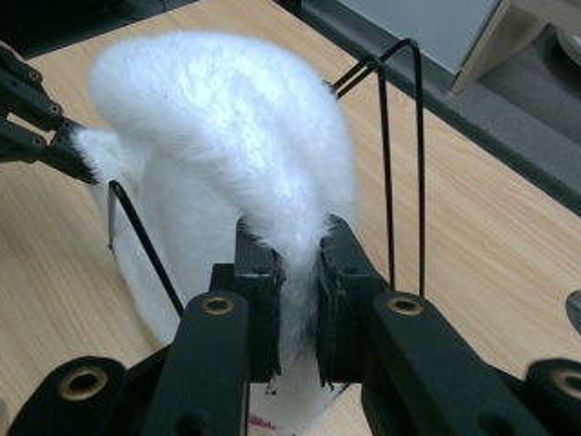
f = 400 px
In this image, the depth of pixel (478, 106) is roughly 4.7 ft.
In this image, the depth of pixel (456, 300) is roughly 1.1 ft.
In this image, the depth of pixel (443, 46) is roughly 4.5 ft.
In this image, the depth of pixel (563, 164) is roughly 4.3 ft.
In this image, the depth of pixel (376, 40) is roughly 5.0 ft.
